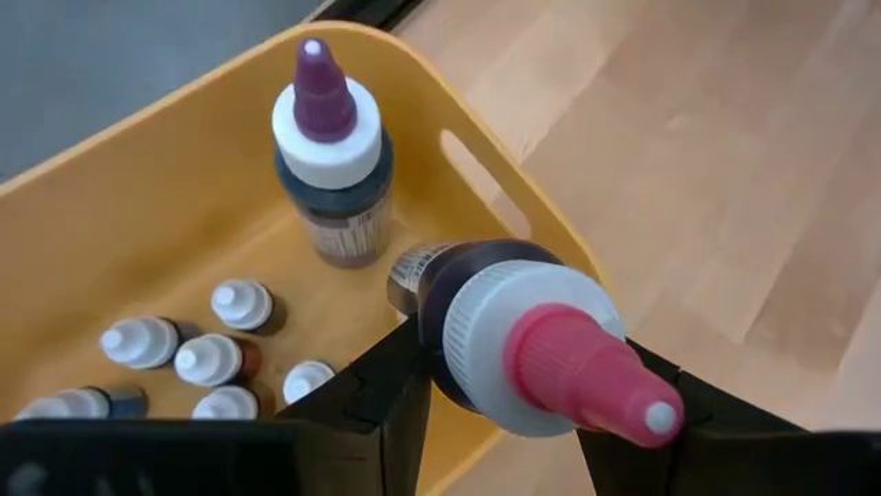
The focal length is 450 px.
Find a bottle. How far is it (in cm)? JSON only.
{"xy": [335, 157], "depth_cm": 11.1}
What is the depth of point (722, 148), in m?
0.257
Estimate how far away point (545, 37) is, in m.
0.254
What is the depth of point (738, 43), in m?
0.280
